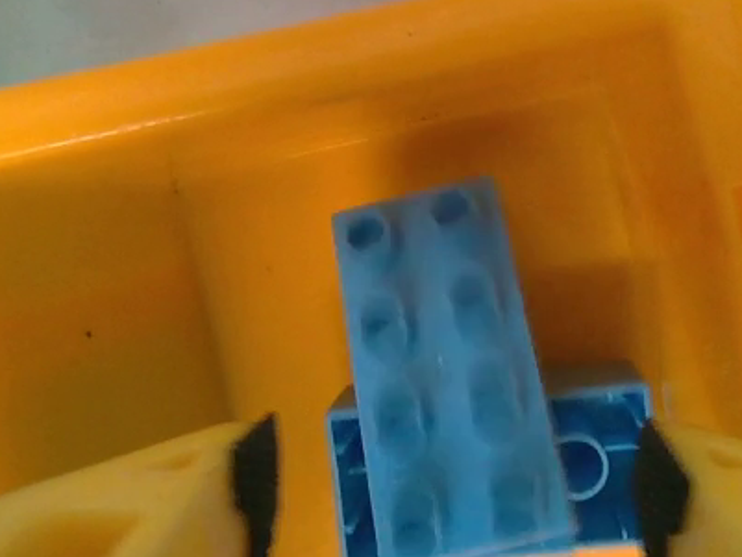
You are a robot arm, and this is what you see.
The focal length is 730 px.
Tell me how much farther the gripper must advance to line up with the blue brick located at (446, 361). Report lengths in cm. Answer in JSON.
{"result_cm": 2.9}
